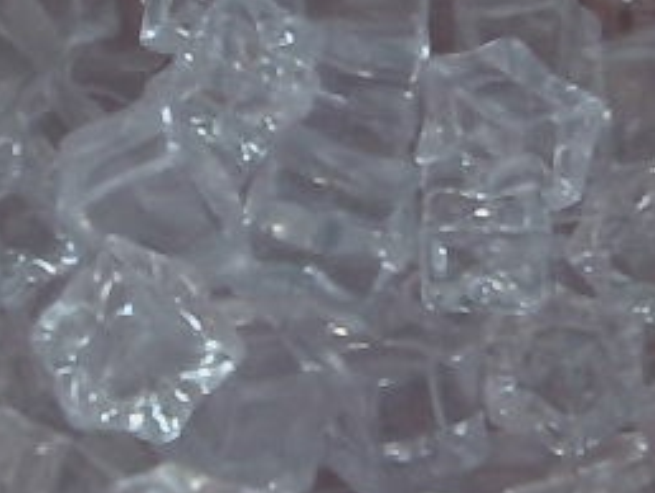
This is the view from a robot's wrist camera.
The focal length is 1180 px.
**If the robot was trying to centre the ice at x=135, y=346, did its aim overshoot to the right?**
yes

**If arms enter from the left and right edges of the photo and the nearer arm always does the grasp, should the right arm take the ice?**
no

